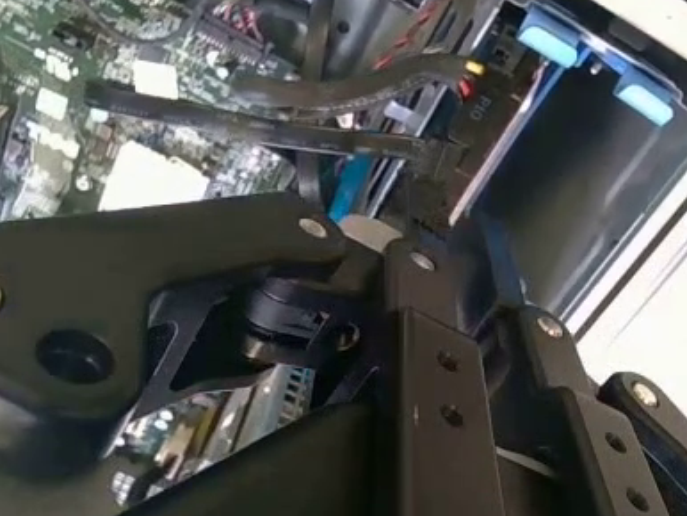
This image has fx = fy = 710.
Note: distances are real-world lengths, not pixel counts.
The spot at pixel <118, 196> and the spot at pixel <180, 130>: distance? 0.048m
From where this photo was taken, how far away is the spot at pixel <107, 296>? 0.081m
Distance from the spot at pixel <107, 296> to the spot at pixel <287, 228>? 0.035m
